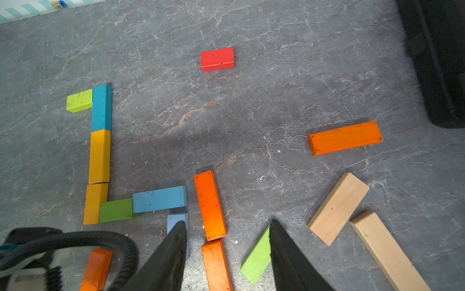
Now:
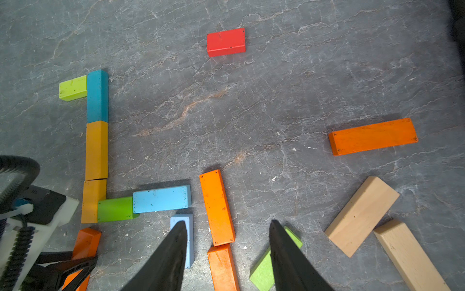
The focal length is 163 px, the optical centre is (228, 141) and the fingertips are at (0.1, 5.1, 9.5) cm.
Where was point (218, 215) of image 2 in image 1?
[211, 212]
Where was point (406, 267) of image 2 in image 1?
[378, 252]
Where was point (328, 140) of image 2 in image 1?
[308, 142]
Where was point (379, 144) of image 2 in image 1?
[351, 144]
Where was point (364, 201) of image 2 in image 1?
[339, 194]
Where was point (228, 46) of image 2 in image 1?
[219, 62]
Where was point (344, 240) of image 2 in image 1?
[323, 231]
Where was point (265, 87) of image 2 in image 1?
[252, 97]
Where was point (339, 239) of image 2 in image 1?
[319, 229]
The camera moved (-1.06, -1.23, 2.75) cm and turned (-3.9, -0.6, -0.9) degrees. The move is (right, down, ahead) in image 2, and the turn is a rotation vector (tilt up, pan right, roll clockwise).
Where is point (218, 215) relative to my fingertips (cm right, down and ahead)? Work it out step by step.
Same point in image 1: (211, 212)
Lens distortion: small
Corrected for the turn = (211, 212) rotated by (3.9, 0.6, 0.9) degrees = (212, 199)
Parallax in y = 199 - 215 = -16 px
Pixels from centre = 199 - 141 = 58 px
Depth = (focal length * move down - pixels from centre * move ahead) / parallax = (163 * (-1.23) - 58 * 2.75) / (-16) = (-200.49 - 159.5) / (-16) = -359.99 / (-16) = 22.5 cm
Right of the camera ~ -1.5 cm
Down from the camera ~ 9.6 cm
From the fingertips = (right, down, depth) - fingertips = (-1.5, 9.6, 22.5) - (0.1, 5.1, 9.5) = (-1.6, 4.5, 13.0) cm
Between the fingers? no
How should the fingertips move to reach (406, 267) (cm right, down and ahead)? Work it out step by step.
Same point in image 1: (378, 252)
Lens distortion: small
Corrected for the turn = (378, 252) rotated by (3.9, 0.6, 0.9) degrees = (373, 240)
Parallax in x = 373 - 406 = -33 px
Pixels from centre = 373 - 228 = 145 px
Depth = (focal length * move right - pixels from centre * move ahead) / parallax = (163 * (-1.06) - 145 * 2.75) / (-33) = (-172.78 - 398.75) / (-33) = -571.53 / (-33) = 17.3 cm
Right of the camera ~ 19.0 cm
Down from the camera ~ 12.5 cm
From the fingertips = (right, down, depth) - fingertips = (19.0, 12.5, 17.3) - (0.1, 5.1, 9.5) = (18.9, 7.4, 7.8) cm
Between the fingers? no
